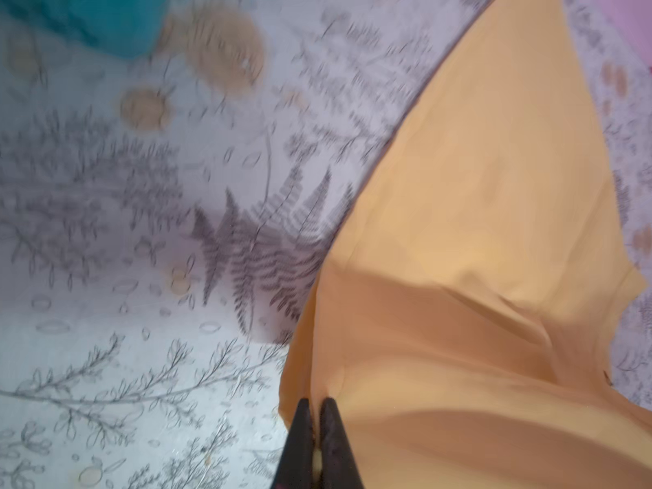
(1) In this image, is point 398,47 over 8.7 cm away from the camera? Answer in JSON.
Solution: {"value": true}
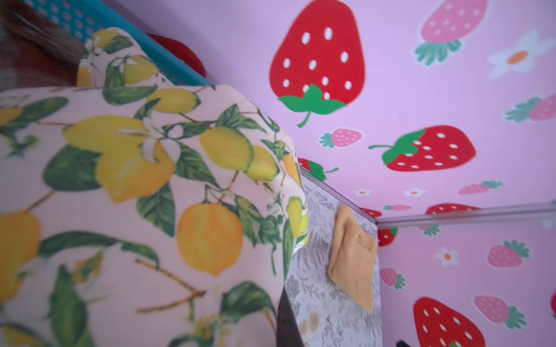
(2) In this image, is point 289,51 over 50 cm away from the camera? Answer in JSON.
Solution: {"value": false}
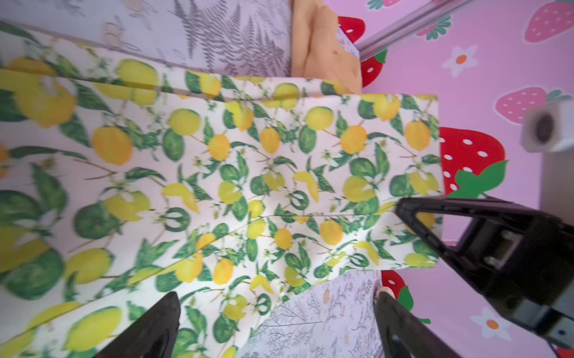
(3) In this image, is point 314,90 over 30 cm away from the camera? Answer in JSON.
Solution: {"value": false}
